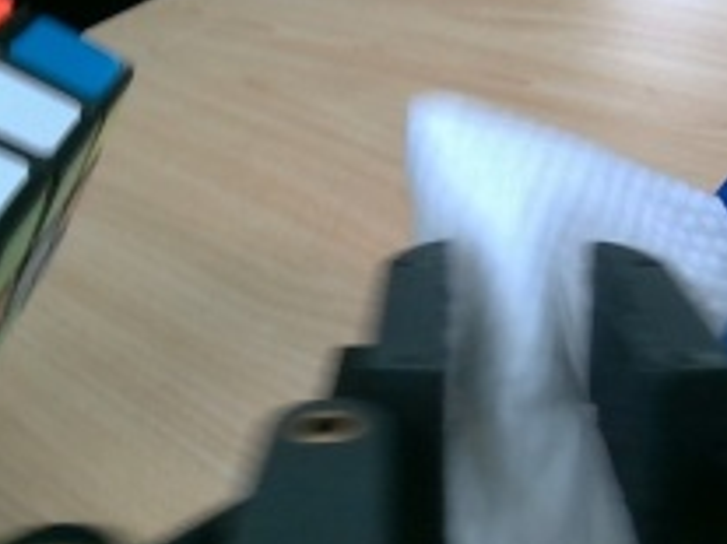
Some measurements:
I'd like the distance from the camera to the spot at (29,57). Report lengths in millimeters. 121 millimeters
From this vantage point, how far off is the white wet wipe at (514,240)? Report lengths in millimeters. 101 millimeters
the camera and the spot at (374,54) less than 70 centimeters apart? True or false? true
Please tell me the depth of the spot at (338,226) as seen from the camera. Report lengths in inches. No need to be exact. 12 inches
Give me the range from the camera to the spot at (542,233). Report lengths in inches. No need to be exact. 4 inches
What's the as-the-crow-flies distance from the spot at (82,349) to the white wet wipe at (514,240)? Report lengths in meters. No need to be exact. 0.22 meters
